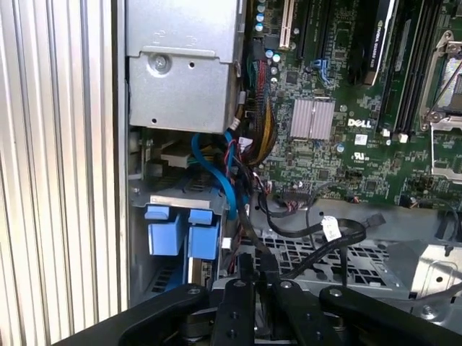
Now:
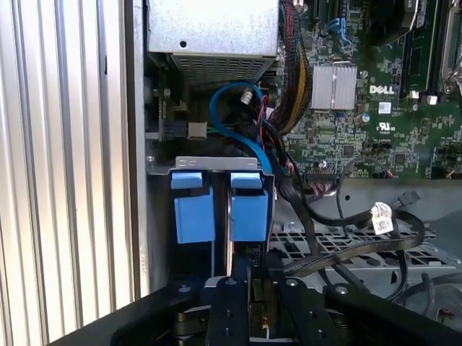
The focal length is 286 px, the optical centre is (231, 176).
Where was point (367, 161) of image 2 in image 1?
[340, 185]
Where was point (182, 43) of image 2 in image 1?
[153, 120]
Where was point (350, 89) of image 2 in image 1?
[327, 122]
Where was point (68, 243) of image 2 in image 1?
[87, 225]
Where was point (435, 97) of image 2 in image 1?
[406, 136]
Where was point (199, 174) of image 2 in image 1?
[167, 209]
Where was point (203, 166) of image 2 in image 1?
[170, 203]
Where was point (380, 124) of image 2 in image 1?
[355, 154]
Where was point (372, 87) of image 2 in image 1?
[350, 120]
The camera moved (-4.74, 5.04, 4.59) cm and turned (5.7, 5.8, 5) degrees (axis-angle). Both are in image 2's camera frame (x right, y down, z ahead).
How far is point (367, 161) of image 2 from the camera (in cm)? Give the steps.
Match in image 1: (340, 185)
Lens distortion: small
With the camera's turn undone = (340, 185) rotated by (-5.7, -5.8, -5) degrees = (310, 205)
Parallax in x = 310 - 367 = -57 px
Pixels from centre = 310 - 231 = 79 px
Depth = (focal length · move right - pixels from centre · move ahead) / parallax = (286 · (-4.74) - 79 · 4.59) / (-57) = (-1355.64 - 362.61) / (-57) = -1718.25 / (-57) = 30.1 cm
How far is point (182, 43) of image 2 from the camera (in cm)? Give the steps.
Match in image 1: (153, 120)
Lens distortion: small
With the camera's turn undone = (153, 120) rotated by (-5.7, -5.8, -5) degrees = (119, 156)
Parallax in y = 156 - 43 = 113 px
Pixels from centre = 156 - 176 = -20 px
Depth = (focal length · move down - pixels from centre · move ahead) / parallax = (286 · 5.04 - (-20) · 4.59) / 113 = (1441.44 - (-91.8)) / 113 = 1533.24 / 113 = 13.6 cm
